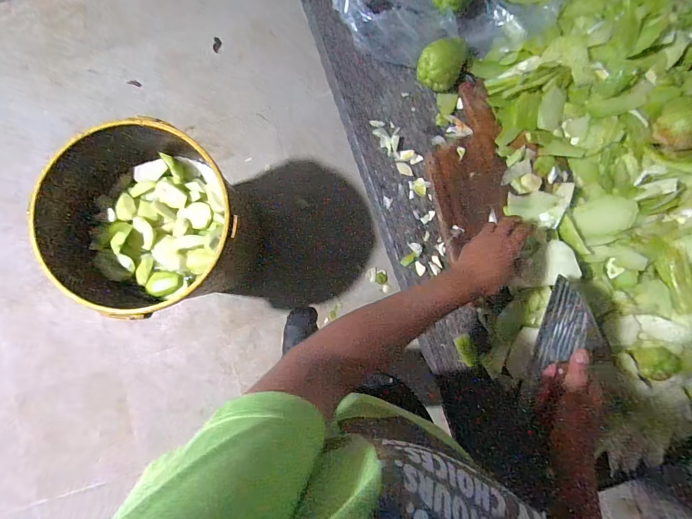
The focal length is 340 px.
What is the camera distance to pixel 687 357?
0.492 m

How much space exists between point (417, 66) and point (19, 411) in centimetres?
183.0

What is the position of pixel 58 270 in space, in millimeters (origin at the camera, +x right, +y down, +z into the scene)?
(-708, 27, 828)

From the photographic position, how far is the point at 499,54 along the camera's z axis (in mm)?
581

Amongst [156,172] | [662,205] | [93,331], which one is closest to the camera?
[662,205]

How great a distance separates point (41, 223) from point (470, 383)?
3.279 feet

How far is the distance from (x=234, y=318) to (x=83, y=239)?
54.6 centimetres

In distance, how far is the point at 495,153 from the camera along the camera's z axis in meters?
0.573

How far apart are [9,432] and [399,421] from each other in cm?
172.9

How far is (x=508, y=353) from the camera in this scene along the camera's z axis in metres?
0.570

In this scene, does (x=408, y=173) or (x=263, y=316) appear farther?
(x=263, y=316)

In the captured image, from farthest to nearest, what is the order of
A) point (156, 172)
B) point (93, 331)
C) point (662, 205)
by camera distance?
point (93, 331) → point (156, 172) → point (662, 205)

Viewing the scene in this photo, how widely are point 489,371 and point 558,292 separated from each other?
0.184 metres

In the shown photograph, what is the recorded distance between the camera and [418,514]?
17.9 centimetres

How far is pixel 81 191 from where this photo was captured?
0.852m

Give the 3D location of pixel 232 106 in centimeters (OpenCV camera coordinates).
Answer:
(-45.6, -61.5, 135.3)

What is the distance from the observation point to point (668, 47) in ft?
1.652

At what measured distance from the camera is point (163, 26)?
1288mm

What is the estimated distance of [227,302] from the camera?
1267 mm

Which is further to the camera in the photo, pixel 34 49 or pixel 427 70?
pixel 34 49

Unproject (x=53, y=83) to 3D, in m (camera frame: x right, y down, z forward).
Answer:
(-1.304, -0.783, 1.497)

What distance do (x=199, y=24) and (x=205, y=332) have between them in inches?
46.09
